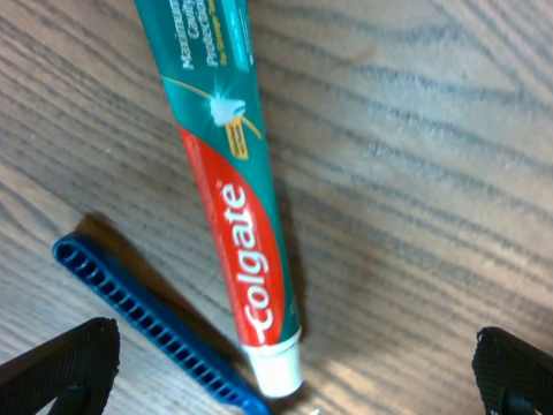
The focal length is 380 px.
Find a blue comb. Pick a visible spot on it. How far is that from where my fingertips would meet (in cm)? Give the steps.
Where the fingertips would meet: at (291, 341), depth ~ 9.5 cm
Blue comb: at (80, 254), depth ~ 12.1 cm
Forward = object depth - fingertip depth = 12.1 - 9.5 = 2.6 cm
Right of the fingertips ~ -6.9 cm
Down from the fingertips ~ -1.9 cm
Straight-line distance = sqrt(forward**2 + right**2 + down**2) = sqrt(2.6**2 + (-6.9)**2 + (-1.9)**2) = 7.6 cm
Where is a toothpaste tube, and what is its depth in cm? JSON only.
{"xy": [197, 29], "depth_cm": 9.3}
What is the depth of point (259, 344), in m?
0.122
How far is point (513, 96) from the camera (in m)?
0.125
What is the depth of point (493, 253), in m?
0.140
